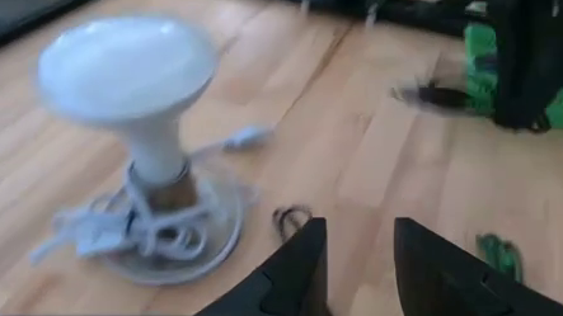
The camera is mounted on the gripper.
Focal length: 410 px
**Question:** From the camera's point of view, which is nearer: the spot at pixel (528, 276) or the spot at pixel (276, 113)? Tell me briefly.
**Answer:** Going with the spot at pixel (528, 276).

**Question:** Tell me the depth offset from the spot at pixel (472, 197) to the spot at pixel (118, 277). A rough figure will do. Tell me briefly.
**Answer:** Estimated -2 in.

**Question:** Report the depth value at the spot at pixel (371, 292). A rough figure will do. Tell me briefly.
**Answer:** Close to 12 in.

